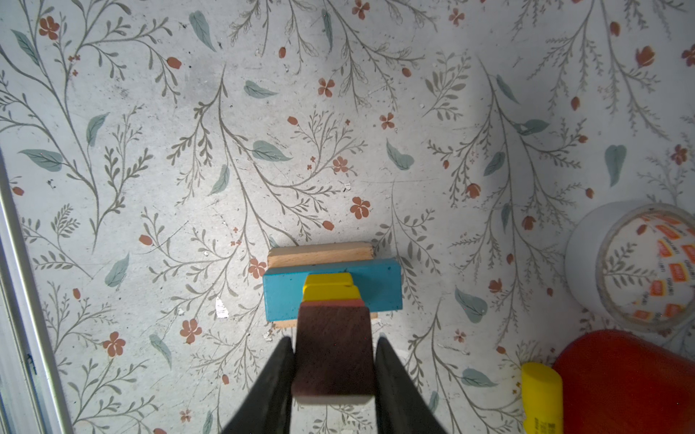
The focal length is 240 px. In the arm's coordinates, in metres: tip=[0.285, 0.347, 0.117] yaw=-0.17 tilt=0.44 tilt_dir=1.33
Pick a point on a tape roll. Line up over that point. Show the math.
Tape roll: at (586, 263)
Going straight down, the gripper lands at: (332, 350)
Error right in the image: about 0.198 m
Error up in the image: about 0.010 m
Image right, in the arm's axes = (cos(yaw), sin(yaw)) = (cos(-0.17), sin(-0.17)) = (0.986, -0.169)
Image up, in the arm's axes = (-sin(yaw), cos(yaw)) = (0.169, 0.986)
Move = error right * image right + error up * image up = 0.198 * (0.986, -0.169) + 0.010 * (0.169, 0.986) = (0.197, -0.024) m
New position = tip + move = (0.285, 0.347) + (0.197, -0.024) = (0.482, 0.323) m
Distance to move = sqrt(0.197^2 + (-0.024)^2) = 0.198 m
Already lined up (within 0.02 m)? 0.198 >= 0.02, so no
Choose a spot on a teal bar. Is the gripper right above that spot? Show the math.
Teal bar: at (286, 297)
Going straight down, the gripper lands at: (332, 350)
Error right in the image: about -0.028 m
Error up in the image: about -0.003 m
Image right, in the arm's axes = (cos(yaw), sin(yaw)) = (cos(-0.17), sin(-0.17)) = (0.986, -0.169)
Image up, in the arm's axes = (-sin(yaw), cos(yaw)) = (0.169, 0.986)
Move = error right * image right + error up * image up = -0.028 * (0.986, -0.169) + (-0.003) * (0.169, 0.986) = (-0.028, 0.002) m
New position = tip + move = (0.285, 0.347) + (-0.028, 0.002) = (0.257, 0.349) m
Distance to move = sqrt((-0.028)^2 + 0.002^2) = 0.028 m
Lined up (within 0.02 m)? 0.028 >= 0.02, so no
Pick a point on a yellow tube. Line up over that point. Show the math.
Yellow tube: at (541, 398)
Going straight down, the gripper lands at: (332, 350)
Error right in the image: about 0.162 m
Error up in the image: about -0.087 m
Image right, in the arm's axes = (cos(yaw), sin(yaw)) = (cos(-0.17), sin(-0.17)) = (0.986, -0.169)
Image up, in the arm's axes = (-sin(yaw), cos(yaw)) = (0.169, 0.986)
Move = error right * image right + error up * image up = 0.162 * (0.986, -0.169) + (-0.087) * (0.169, 0.986) = (0.145, -0.113) m
New position = tip + move = (0.285, 0.347) + (0.145, -0.113) = (0.430, 0.234) m
Distance to move = sqrt(0.145^2 + (-0.113)^2) = 0.184 m
Already lined up (within 0.02 m)? 0.184 >= 0.02, so no
